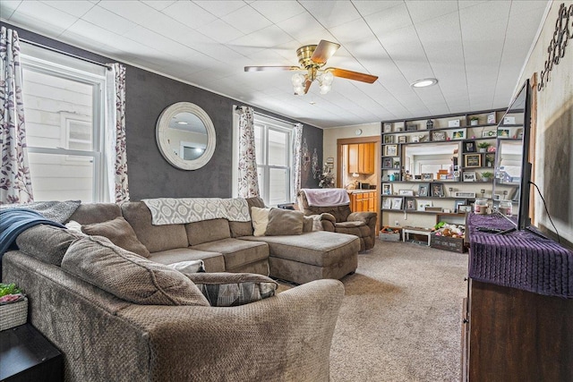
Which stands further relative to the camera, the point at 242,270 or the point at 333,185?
the point at 333,185

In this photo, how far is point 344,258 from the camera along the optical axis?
320cm

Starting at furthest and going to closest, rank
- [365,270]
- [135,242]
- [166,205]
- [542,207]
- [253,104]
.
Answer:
[253,104] > [365,270] > [166,205] > [135,242] > [542,207]

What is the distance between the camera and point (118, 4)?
2.09 meters

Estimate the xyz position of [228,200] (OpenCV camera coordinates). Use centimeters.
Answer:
(-76, 13, 372)

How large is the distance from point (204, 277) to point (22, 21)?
9.43 ft

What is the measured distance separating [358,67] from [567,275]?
2.70 metres

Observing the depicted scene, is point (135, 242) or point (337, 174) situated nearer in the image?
point (135, 242)

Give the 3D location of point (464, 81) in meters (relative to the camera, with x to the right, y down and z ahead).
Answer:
(2.26, -1.39, 3.62)

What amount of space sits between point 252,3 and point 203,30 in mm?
608

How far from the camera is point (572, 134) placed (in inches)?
56.9

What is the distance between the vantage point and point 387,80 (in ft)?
11.7

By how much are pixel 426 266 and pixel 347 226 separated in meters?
1.22

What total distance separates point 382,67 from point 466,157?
3.14 m

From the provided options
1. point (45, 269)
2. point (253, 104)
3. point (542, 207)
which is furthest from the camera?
point (253, 104)

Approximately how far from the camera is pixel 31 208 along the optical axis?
7.24 ft

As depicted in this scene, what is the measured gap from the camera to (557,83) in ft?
5.83

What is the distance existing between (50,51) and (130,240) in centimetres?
192

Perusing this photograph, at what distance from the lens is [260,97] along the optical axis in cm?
430

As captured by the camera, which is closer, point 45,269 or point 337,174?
point 45,269

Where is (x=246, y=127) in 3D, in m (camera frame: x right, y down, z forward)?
(-0.62, -0.99, 4.43)

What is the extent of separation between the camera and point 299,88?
2.69m

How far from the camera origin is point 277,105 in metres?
4.74
